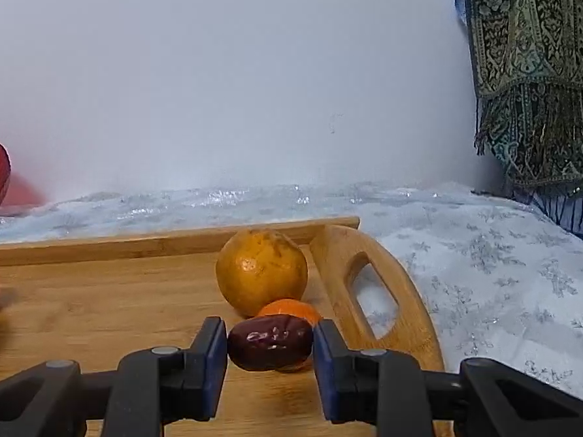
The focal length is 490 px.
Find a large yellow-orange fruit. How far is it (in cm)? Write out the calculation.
Location: (259, 267)
Edge pixels: (218, 284), (302, 252)
Size in pixels = sqrt((302 - 218)^2 + (284 - 252)^2) = 90 px
Physical size: about 5.0 cm
Distance from the camera = focal length * physical size / size in pixels = 490 * 5.0 / 90 = 27.2 cm
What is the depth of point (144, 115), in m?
0.68
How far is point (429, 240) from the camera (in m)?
0.41
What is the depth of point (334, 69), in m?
0.68
